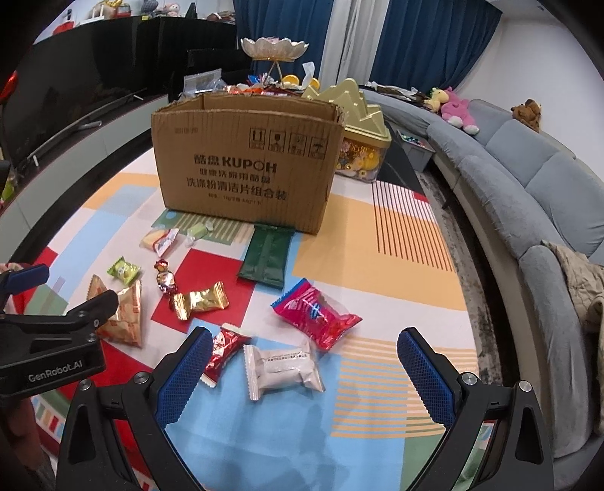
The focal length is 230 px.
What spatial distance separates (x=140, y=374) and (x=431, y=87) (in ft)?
9.829

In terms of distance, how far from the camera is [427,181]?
1460 mm

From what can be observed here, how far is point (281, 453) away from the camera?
0.141 m

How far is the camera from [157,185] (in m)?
0.349

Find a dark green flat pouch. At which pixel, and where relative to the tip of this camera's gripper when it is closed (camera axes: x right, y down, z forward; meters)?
(266, 254), offset (-0.046, -0.042, 0.138)

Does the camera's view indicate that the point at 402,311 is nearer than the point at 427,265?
Yes

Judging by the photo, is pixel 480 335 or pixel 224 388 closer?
pixel 224 388

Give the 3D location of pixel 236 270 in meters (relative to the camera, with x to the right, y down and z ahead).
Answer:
(-0.079, 0.013, 0.257)

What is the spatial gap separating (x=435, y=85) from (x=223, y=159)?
9.294 feet

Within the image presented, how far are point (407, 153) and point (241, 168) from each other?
161.5cm

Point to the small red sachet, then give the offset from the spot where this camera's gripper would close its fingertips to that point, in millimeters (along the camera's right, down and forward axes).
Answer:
(222,353), offset (-70, 42, 46)

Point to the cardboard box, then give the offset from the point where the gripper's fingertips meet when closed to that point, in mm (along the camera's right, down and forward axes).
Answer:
(245, 165), offset (-67, -140, 106)

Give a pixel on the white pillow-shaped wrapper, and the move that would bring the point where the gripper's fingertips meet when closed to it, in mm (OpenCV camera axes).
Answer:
[281, 365], offset (-20, 47, 42)

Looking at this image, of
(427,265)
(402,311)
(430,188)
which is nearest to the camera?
(402,311)

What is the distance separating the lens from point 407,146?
55.83 inches

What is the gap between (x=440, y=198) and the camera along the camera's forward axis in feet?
4.347

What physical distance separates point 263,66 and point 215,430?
9.422ft

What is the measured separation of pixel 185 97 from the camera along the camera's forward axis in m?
0.439

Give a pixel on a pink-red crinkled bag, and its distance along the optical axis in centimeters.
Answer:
(315, 315), 20.1 centimeters

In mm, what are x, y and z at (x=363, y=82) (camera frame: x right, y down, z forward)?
(641, -1953, 1956)

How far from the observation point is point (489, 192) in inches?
28.87

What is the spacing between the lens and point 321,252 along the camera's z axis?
0.965ft
